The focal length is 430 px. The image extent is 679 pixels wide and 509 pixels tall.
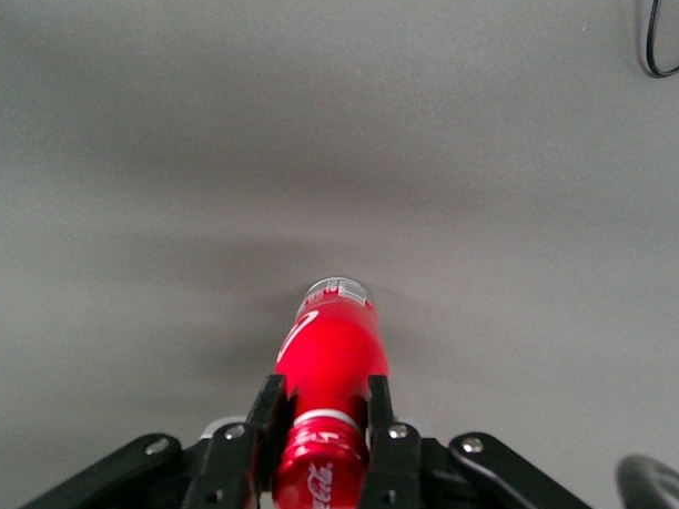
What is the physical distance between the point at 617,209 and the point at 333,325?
0.235m

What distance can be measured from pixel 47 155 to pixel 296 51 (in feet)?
0.568

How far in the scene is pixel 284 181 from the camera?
0.925 feet

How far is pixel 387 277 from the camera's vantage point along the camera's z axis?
0.292 meters

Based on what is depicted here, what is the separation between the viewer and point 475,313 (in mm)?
298

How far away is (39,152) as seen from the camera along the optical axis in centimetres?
27.4

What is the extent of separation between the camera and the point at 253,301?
0.951 feet

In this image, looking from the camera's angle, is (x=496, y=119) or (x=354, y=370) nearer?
(x=354, y=370)

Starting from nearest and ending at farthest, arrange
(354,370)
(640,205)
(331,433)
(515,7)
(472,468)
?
(472,468), (331,433), (354,370), (515,7), (640,205)

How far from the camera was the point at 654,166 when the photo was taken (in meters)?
0.290

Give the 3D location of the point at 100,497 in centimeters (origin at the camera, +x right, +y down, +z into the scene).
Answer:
(-4.9, 5.0, 8.9)

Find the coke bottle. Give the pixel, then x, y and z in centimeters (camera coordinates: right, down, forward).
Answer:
(326, 379), at (-0.4, 4.3, 14.7)

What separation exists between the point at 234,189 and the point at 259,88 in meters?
0.067

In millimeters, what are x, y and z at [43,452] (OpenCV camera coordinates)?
(-203, 136, 296)

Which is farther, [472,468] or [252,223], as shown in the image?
[252,223]

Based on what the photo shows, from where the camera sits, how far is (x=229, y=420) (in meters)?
0.120

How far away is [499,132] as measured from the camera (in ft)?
0.929

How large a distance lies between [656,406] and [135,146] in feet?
1.353
